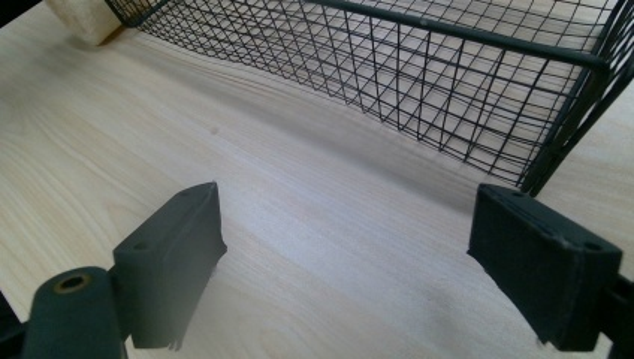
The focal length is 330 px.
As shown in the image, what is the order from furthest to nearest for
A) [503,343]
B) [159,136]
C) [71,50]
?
[71,50]
[159,136]
[503,343]

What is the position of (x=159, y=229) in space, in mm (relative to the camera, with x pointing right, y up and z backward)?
(-35, -11, -72)

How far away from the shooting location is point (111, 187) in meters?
0.216

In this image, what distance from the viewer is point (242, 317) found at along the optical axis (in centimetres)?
15.3

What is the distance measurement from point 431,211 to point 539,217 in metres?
0.086

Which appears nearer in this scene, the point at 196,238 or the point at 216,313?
the point at 196,238

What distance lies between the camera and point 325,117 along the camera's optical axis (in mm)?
209

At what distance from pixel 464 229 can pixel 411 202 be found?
2.7 centimetres

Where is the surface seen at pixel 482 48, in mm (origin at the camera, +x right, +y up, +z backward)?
(108, 85, -211)

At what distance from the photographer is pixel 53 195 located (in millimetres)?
224

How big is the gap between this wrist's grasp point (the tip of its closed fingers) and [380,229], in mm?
58

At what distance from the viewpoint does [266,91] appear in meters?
0.233

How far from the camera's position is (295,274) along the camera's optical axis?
0.159 meters

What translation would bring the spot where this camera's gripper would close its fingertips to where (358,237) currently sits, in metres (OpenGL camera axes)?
(0.012, -0.022, -0.050)

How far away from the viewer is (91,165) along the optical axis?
0.232 meters

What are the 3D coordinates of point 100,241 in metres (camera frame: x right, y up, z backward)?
(-0.129, -0.038, -0.194)

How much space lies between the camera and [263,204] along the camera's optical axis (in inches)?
7.26

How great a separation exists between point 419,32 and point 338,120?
9.6 cm

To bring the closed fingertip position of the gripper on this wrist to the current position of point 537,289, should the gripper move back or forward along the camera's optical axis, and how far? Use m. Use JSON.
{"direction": "back", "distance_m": 0.039}

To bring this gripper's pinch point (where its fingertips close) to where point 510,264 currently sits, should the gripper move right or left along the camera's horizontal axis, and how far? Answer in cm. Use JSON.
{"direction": "right", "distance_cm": 4.1}

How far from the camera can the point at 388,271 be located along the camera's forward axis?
0.494 ft

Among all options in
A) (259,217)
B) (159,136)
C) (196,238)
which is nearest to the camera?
(196,238)

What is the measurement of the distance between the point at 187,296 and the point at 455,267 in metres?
0.116

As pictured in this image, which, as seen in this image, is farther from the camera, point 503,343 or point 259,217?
point 259,217

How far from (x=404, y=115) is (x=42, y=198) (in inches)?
9.90

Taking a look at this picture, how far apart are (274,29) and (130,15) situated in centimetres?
16.3
